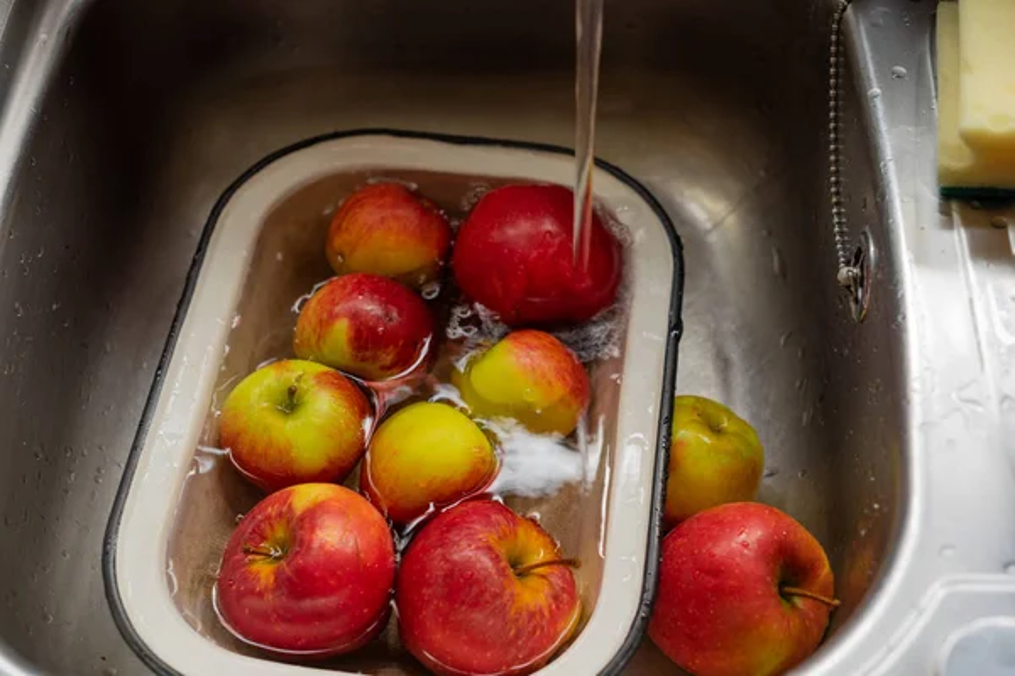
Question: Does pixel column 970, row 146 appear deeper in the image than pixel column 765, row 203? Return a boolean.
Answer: false

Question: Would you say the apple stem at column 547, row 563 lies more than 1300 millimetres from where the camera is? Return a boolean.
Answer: false

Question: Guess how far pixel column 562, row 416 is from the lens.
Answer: 676 millimetres

